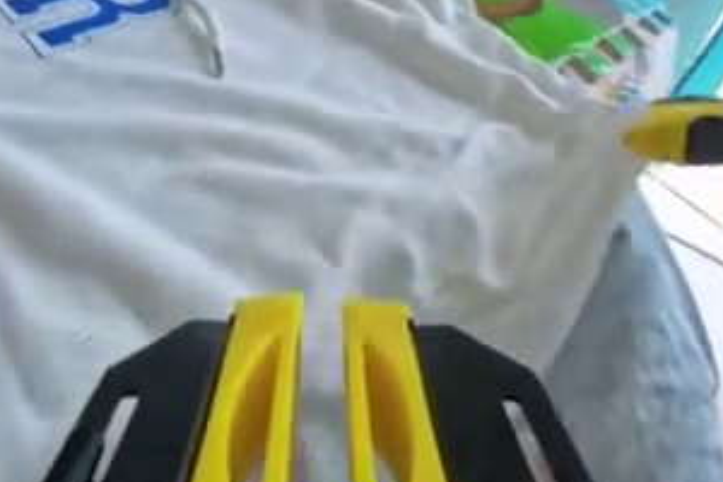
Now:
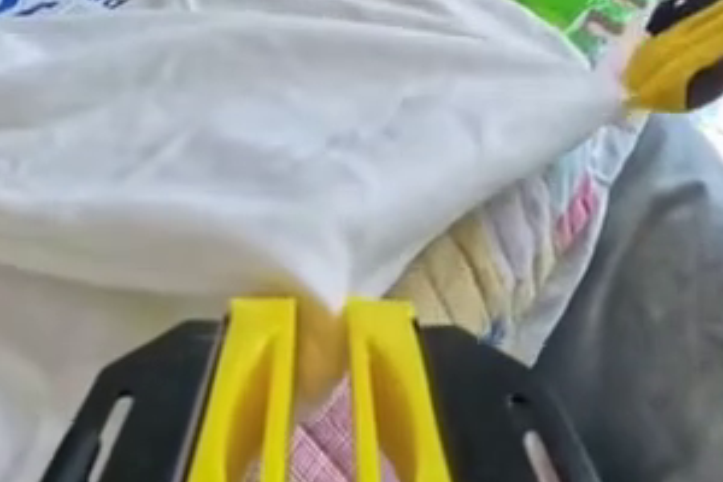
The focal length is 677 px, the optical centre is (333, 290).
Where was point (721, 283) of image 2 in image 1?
[621, 320]
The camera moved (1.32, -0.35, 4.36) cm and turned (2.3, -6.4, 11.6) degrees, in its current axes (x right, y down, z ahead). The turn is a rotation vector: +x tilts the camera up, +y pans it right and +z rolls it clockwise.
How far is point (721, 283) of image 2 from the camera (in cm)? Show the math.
Same point in image 1: (621, 320)
Lens distortion: too large to triangulate
Depth by eye ≈ 54.3 cm
